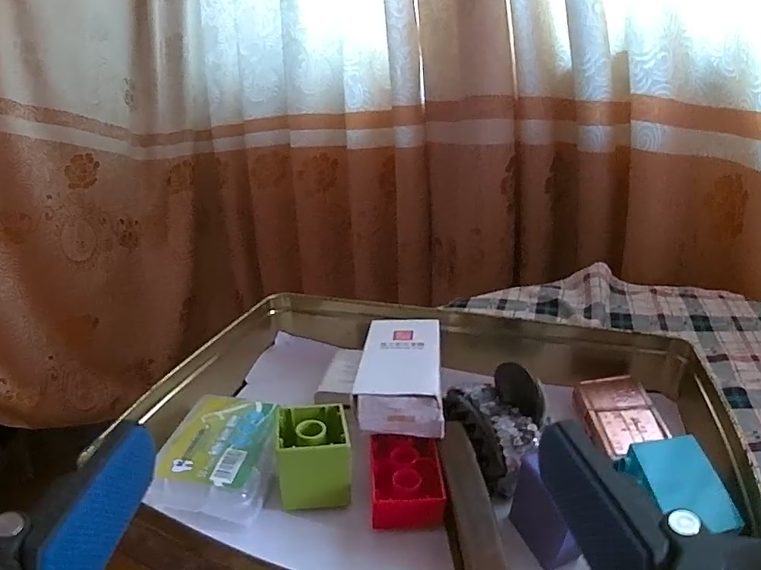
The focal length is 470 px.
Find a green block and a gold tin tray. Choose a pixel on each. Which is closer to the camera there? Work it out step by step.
Green block: at (314, 468), depth ≈ 18.6 cm
Gold tin tray: at (177, 381), depth ≈ 23.4 cm
Comparison: 18.6 < 23.4
Answer: green block
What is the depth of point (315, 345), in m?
0.324
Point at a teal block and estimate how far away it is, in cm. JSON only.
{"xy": [689, 483], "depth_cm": 14.5}
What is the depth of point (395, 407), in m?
0.207
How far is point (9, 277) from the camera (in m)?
0.726
